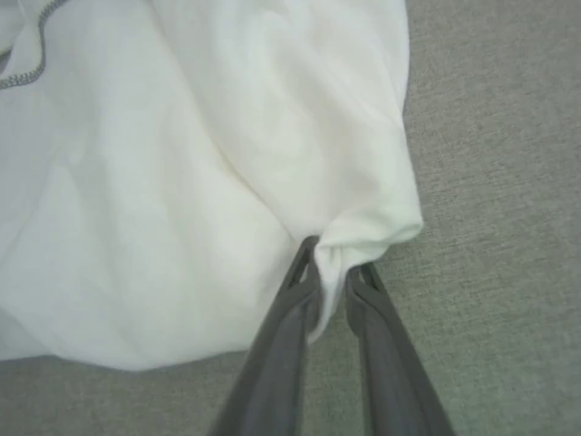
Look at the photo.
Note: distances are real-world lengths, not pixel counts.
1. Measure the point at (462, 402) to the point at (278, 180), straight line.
Looks like 10.8 centimetres.
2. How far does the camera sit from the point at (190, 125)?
It's about 13.3 centimetres away.
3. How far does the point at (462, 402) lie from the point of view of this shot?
10.4 centimetres from the camera.
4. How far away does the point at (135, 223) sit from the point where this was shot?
The point at (135, 223) sits about 12.9 centimetres away.
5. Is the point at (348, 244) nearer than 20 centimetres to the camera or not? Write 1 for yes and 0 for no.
1
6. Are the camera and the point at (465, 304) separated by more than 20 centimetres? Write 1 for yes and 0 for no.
0
